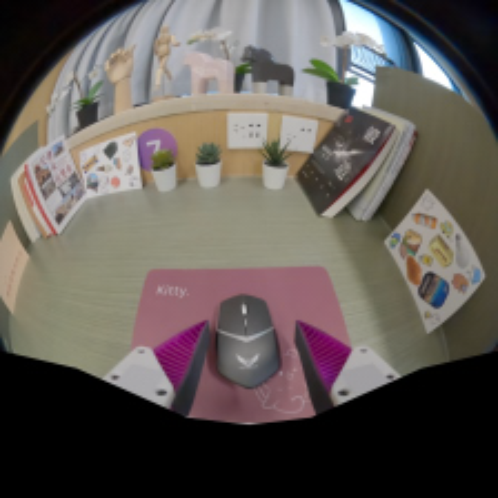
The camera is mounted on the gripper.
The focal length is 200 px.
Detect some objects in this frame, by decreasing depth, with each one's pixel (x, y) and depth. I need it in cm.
- small potted succulent: [274, 165]; 41.0 cm
- white power outlet: [299, 134]; 38.9 cm
- small potted succulent: [207, 156]; 37.6 cm
- small potted succulent: [163, 163]; 37.5 cm
- white power outlet: [245, 130]; 37.5 cm
- sticker sheet: [112, 165]; 37.4 cm
- black book: [356, 147]; 29.6 cm
- pink mouse pad: [172, 301]; 22.6 cm
- black computer mouse: [245, 334]; 17.2 cm

